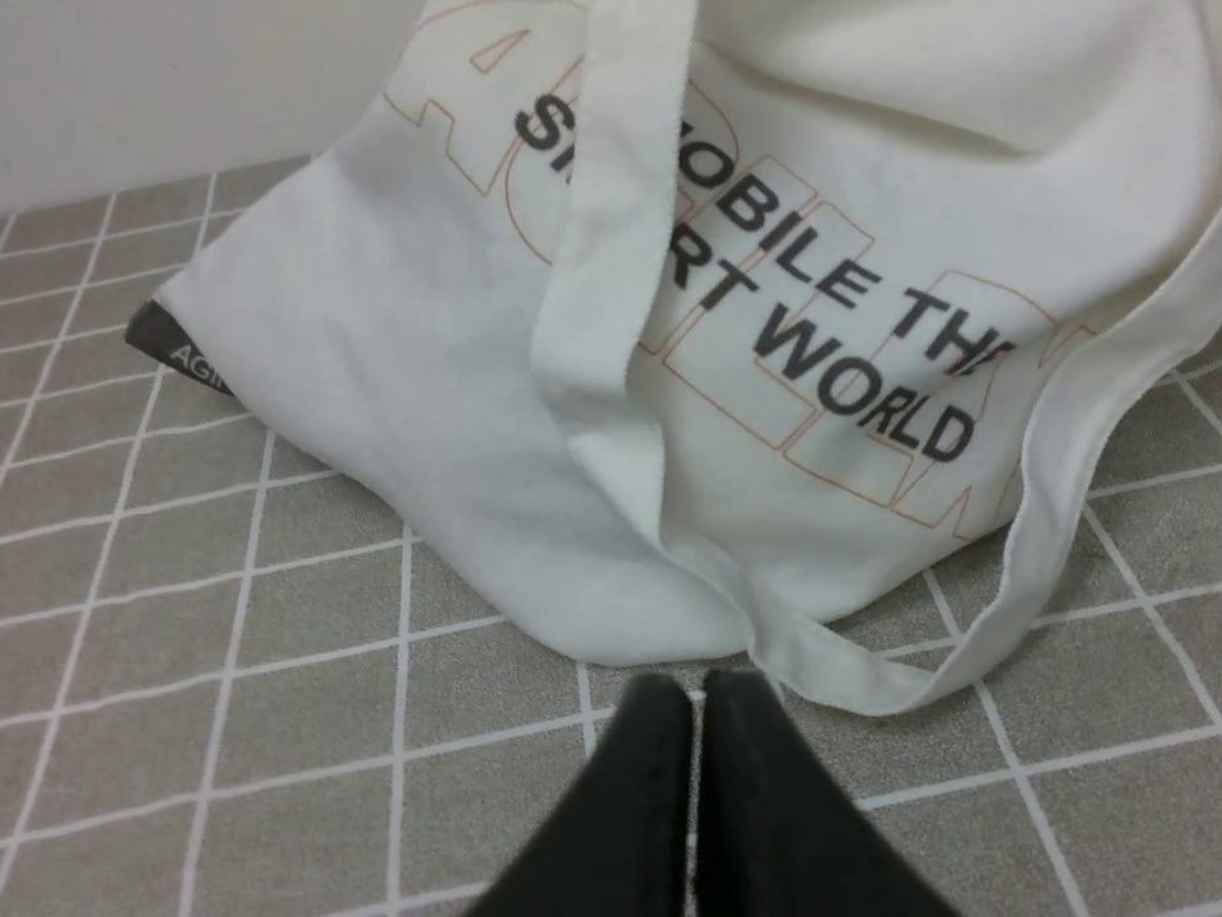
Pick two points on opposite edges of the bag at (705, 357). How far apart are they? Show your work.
Real size ~ 26.5 cm
Edges: (206, 357), (1184, 357)
Apparent size = 1184 - 206 = 978 px
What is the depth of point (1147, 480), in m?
0.319
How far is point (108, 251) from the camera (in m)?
0.506
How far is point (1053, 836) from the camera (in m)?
0.245
